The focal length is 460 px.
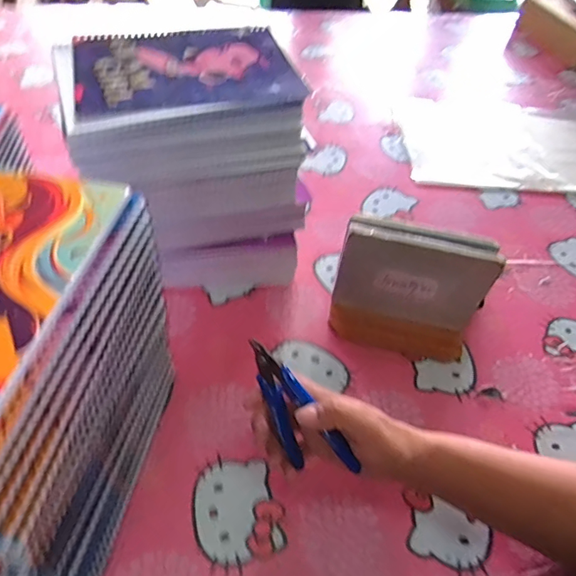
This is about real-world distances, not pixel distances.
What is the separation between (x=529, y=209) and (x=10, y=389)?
0.695m

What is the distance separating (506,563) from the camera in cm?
39.6

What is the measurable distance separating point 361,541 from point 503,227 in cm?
46.1

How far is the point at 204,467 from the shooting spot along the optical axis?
0.418m

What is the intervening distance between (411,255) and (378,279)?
0.154 ft

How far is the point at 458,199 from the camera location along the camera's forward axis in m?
0.674

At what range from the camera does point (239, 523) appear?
39.3 centimetres

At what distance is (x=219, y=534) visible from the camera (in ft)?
1.267

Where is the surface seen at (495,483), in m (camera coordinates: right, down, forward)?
(0.151, 0.142, 0.353)

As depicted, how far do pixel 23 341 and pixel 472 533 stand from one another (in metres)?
0.383

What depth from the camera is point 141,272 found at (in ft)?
1.048

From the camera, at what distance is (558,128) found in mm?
832

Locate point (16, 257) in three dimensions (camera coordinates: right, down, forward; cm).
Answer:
(-15.2, -1.7, 25.3)

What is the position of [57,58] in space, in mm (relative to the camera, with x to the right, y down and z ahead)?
(-210, -209, 404)

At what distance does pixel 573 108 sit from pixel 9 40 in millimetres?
1131

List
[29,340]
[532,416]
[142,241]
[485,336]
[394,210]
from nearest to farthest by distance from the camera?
[29,340] → [142,241] → [532,416] → [485,336] → [394,210]

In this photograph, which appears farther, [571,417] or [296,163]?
[571,417]

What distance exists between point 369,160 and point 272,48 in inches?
12.65

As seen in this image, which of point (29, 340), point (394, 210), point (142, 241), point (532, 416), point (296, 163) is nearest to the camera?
point (29, 340)

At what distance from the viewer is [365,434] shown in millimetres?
330

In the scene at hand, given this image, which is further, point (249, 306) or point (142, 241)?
point (249, 306)

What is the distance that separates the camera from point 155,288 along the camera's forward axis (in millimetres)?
352

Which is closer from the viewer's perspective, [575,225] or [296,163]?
[296,163]
